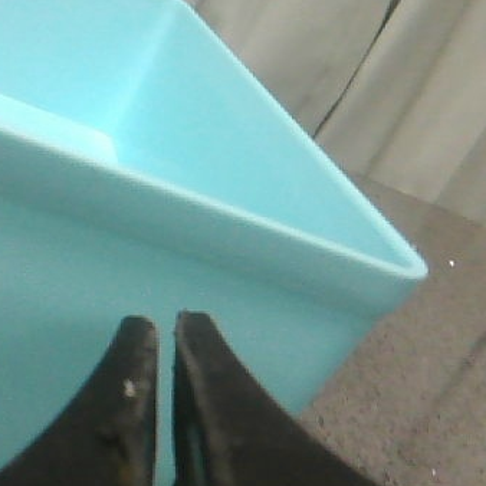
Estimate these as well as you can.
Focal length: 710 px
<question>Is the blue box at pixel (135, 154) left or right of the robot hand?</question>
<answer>Left.</answer>
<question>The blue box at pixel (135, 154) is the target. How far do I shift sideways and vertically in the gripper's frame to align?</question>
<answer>Left 0.012 m / down 0.049 m.</answer>
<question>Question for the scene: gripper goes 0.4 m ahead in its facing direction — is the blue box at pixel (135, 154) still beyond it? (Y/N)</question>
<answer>N</answer>
